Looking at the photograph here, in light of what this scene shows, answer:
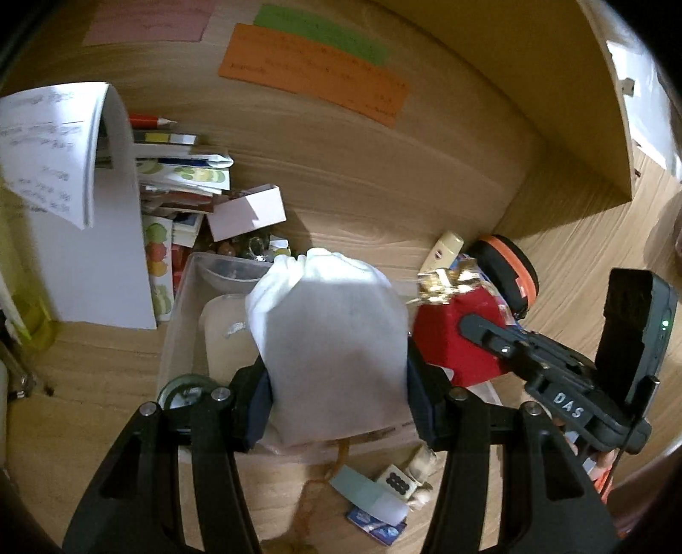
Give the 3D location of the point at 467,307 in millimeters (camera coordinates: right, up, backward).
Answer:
(87, -21, -165)

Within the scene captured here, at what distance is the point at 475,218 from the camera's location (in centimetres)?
43.3

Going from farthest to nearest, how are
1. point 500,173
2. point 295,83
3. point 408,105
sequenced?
point 500,173 > point 408,105 > point 295,83

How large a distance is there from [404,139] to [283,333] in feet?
0.970

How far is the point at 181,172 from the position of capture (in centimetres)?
15.7

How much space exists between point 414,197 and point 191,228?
30.0cm

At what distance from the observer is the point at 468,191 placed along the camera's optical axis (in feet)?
1.261

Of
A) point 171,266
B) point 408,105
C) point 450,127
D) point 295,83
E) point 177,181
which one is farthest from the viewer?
point 450,127

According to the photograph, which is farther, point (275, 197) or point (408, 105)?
point (408, 105)

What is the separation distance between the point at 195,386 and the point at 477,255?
1.531ft

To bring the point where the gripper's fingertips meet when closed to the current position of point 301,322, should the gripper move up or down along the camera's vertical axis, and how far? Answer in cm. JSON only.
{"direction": "up", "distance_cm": 1.8}

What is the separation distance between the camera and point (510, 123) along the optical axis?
1.001 feet

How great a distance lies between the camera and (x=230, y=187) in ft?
0.867

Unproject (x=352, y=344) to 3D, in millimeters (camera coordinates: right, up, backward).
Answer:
(4, -26, -98)

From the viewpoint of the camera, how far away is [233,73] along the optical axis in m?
0.181

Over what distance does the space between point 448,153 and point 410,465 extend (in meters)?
0.383

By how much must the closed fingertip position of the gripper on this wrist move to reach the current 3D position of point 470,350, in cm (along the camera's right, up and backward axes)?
(9.0, -1.6, -3.0)

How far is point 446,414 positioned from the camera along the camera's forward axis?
70mm

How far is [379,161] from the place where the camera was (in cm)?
30.6

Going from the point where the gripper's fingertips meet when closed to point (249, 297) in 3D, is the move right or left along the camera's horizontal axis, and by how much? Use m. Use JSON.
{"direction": "left", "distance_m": 0.042}

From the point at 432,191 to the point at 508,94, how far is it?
0.657 feet

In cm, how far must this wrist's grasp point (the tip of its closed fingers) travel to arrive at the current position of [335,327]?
3.6

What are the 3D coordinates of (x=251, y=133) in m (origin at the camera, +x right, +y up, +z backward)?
(-0.093, 0.149, -0.232)

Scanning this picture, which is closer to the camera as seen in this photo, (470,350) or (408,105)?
(470,350)

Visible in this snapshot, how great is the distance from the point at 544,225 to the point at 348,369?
472mm

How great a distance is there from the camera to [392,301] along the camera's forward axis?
10.9cm

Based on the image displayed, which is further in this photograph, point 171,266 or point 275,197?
point 275,197
